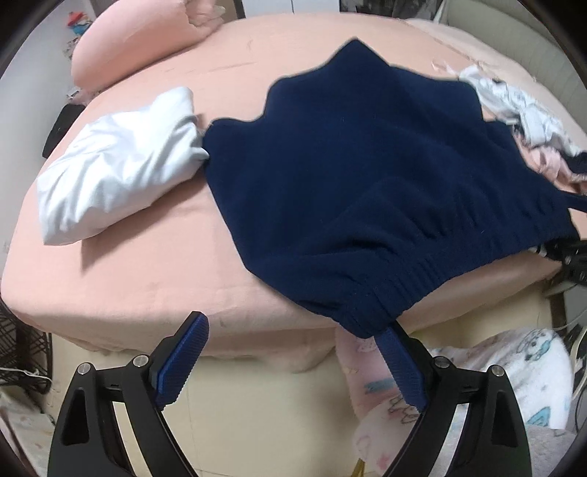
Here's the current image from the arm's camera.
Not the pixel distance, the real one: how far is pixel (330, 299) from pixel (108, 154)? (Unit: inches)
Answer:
About 7.9 inches.
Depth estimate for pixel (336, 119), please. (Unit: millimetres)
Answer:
About 150 millimetres.
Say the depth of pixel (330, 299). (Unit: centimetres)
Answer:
About 10.3 centimetres.
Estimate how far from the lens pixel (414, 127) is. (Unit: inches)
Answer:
About 5.5 inches.
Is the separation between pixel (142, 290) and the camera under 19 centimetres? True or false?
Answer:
True.
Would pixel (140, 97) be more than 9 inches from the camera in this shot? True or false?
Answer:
True.
